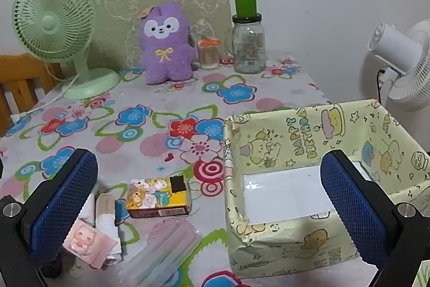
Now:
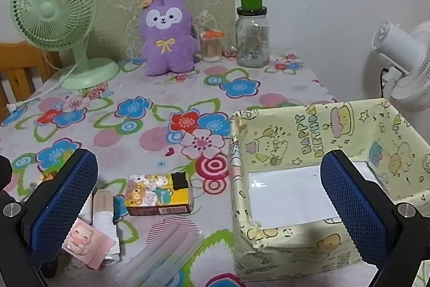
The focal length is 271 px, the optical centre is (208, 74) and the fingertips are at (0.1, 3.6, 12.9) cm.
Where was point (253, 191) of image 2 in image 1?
[248, 192]
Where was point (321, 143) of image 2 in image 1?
[313, 144]
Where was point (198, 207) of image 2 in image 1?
[196, 208]
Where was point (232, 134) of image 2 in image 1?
[225, 138]
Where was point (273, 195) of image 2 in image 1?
[268, 195]
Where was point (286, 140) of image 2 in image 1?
[279, 142]
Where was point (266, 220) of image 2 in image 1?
[257, 218]
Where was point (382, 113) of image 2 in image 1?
[372, 113]
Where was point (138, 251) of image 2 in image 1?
[139, 250]
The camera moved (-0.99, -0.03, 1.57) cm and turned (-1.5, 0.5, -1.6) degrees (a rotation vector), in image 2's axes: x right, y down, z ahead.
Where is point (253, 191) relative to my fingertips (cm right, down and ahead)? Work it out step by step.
Same point in image 1: (248, 192)
Lens distortion: significant, but it mostly cancels in the depth
Corrected for the turn = (248, 192) rotated by (1.5, -0.5, 1.6) degrees = (242, 185)
Disparity in x = 242 − 253 = -11 px
Pixels from centre = 242 − 208 = 34 px
Depth = (focal length × move right − pixels from centre × move ahead) ÷ disparity = (271 × (-0.99) − 34 × 1.57) ÷ (-11) = (-268.29 − 53.38) ÷ (-11) = -321.67 ÷ (-11) = 29.2 cm
Right of the camera ≈ 5.2 cm
Down from the camera ≈ 13.6 cm
Offset = (right, down, depth) − fingertips = (5.2, 13.6, 29.2) − (0.1, 3.6, 12.9) = (5.1, 10.0, 16.3) cm
Is that point where the fingertips would close? no
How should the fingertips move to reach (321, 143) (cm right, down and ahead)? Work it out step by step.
Same point in image 1: (313, 144)
Lens distortion: too large to triangulate
Depth ≈ 29.6 cm
Right of the camera ≈ 13.4 cm
Down from the camera ≈ 8.1 cm
Offset = (right, down, depth) − fingertips = (13.4, 8.1, 29.6) − (0.1, 3.6, 12.9) = (13.3, 4.5, 16.7) cm
Is that point where the fingertips would close? no
